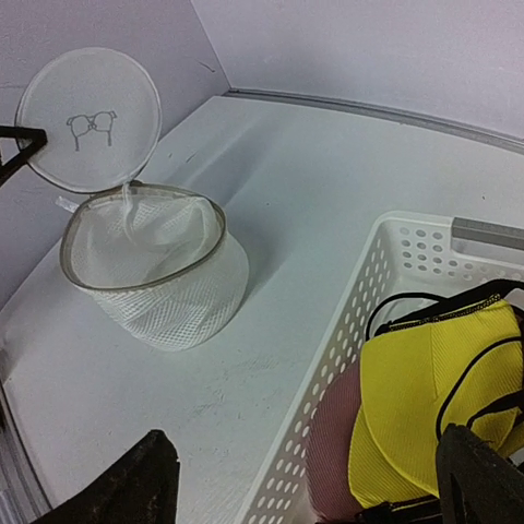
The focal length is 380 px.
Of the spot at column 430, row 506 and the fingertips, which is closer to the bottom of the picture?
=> the spot at column 430, row 506
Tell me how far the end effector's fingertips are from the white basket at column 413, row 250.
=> 25.8 cm
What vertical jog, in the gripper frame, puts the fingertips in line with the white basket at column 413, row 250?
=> 4.5 cm down
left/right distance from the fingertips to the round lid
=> 22.5 cm left
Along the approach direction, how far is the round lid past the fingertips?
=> 30.4 cm
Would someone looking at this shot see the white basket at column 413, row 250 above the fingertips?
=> yes
